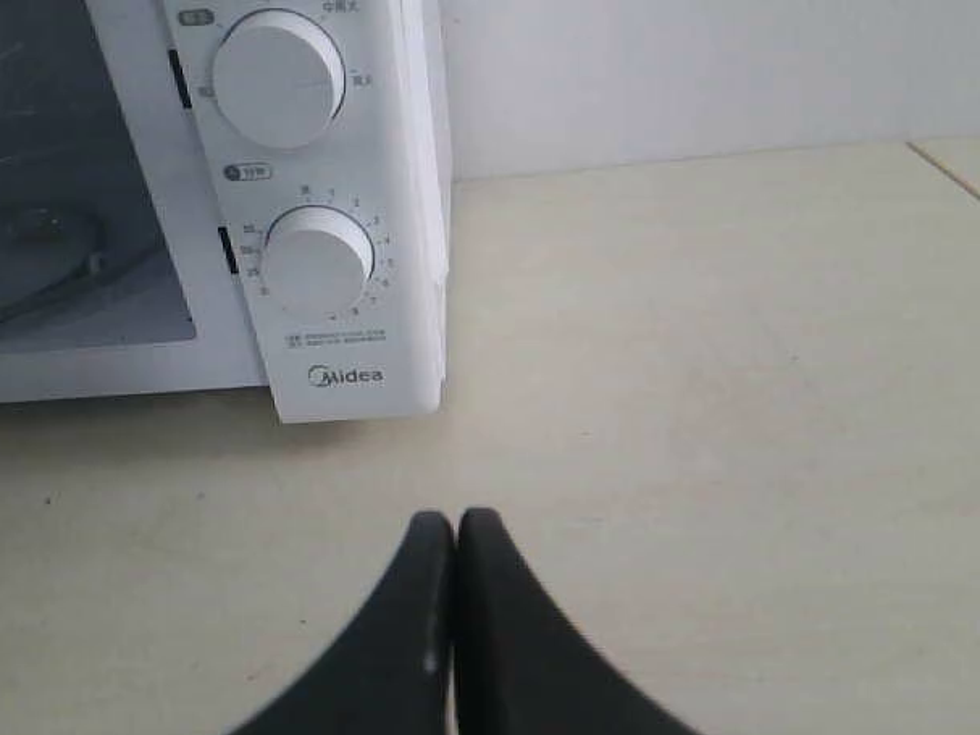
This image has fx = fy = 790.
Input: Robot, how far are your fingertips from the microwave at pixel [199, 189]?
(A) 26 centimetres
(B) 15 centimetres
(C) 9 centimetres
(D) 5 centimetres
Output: (A) 26 centimetres
